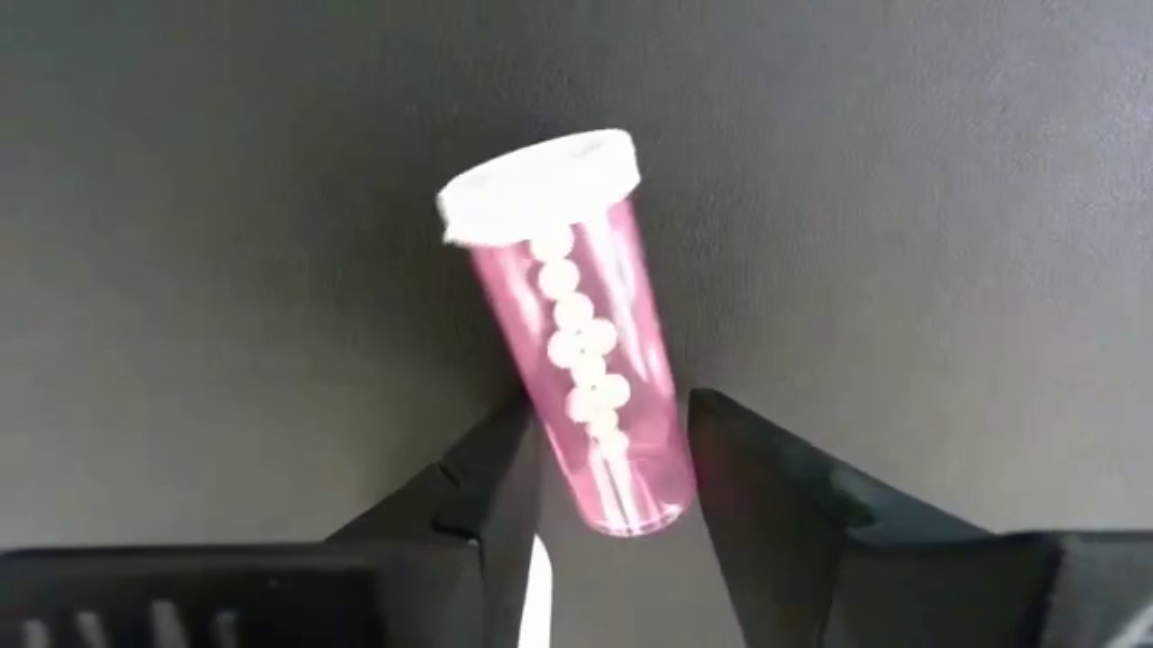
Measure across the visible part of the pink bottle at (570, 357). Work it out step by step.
Physical size ≈ 6.5 cm
Endpoints: (531, 146), (604, 532)
Size in pixels = √((604 - 531)² + (532 - 146)²) = 393 px
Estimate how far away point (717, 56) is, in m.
0.09
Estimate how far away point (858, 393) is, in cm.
11.6
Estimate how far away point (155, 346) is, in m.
0.10
